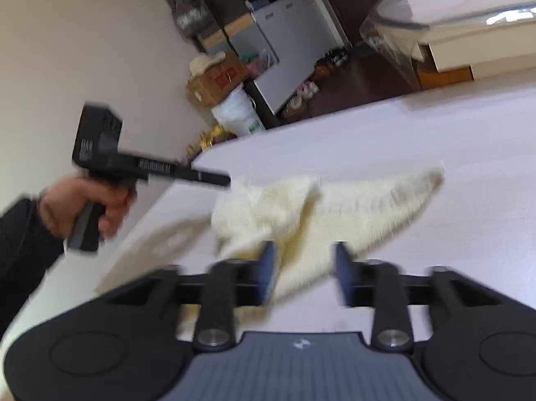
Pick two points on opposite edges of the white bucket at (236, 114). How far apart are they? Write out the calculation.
Actual size ≈ 26.9 cm
Edges: (223, 126), (253, 106)
Apparent size = √((253 - 223)² + (126 - 106)²) = 36 px
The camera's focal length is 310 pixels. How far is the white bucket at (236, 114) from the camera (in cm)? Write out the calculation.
Depth = focal length · actual size / apparent size = 310 · 26.9 / 36 = 231.6 cm
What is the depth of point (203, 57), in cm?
208.3
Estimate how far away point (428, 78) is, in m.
0.41
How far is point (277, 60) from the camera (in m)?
2.48
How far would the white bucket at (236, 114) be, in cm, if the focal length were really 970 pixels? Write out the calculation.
Depth = focal length · actual size / apparent size = 970 · 26.9 / 36 = 724.8 cm
